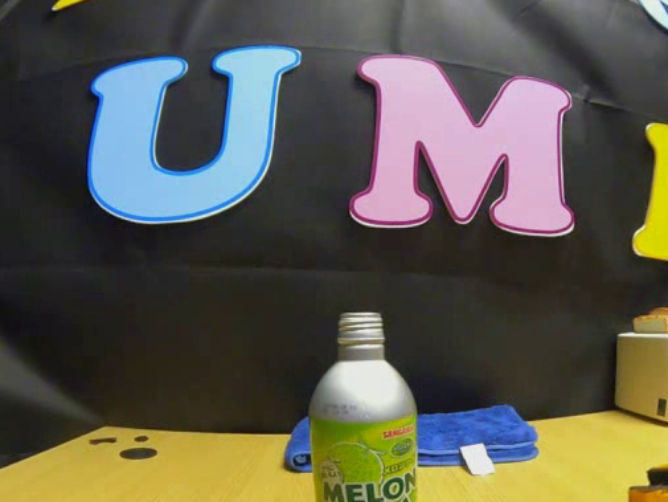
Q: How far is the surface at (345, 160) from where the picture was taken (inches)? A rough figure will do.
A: I'd estimate 23 in.
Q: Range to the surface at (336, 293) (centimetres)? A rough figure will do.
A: 59 cm from the camera.
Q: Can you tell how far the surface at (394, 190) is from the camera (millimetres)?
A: 587 mm or so.
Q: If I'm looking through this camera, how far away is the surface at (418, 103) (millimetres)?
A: Approximately 598 mm.
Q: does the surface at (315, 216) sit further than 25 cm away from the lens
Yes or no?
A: Yes
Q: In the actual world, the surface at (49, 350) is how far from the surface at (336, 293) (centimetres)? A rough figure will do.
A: I get 48 cm.
